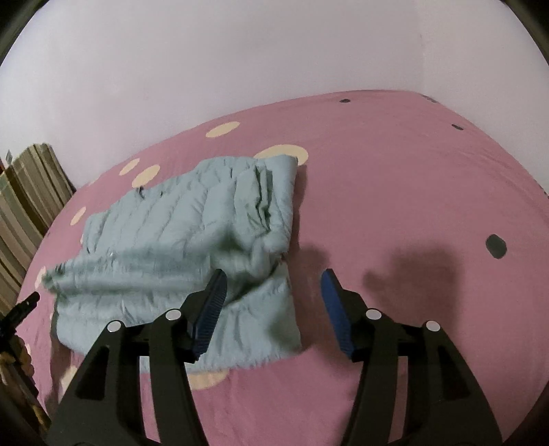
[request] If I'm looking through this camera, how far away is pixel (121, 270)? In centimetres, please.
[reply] Its depth is about 25.2 centimetres.
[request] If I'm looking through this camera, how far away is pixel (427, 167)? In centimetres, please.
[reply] Its depth is about 27.1 centimetres.
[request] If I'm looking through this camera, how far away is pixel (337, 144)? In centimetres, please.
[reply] Its depth is about 36.4 centimetres.
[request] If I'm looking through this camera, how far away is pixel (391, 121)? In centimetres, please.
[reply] Its depth is about 39.4 centimetres.
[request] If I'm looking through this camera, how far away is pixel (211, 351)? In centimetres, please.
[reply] Its depth is about 15.7 centimetres.
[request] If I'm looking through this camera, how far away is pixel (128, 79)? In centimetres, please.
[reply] Its depth is about 50.5 centimetres.
